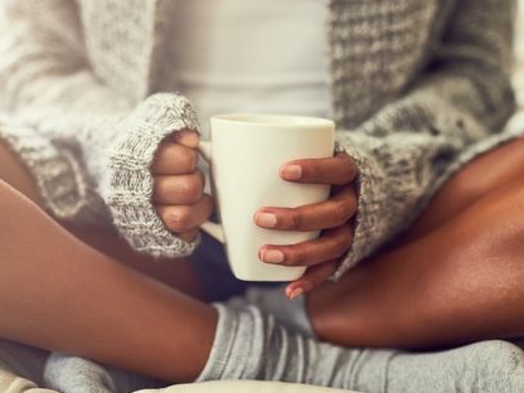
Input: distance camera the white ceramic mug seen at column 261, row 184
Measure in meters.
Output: 0.701m
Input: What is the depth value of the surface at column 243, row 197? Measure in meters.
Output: 0.711m
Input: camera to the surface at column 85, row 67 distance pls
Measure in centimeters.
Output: 102.9cm
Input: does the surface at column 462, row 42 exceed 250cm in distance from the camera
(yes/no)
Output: No
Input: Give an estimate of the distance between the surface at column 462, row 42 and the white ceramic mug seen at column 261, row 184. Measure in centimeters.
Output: 37.8cm
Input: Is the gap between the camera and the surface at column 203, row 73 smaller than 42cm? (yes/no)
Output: No
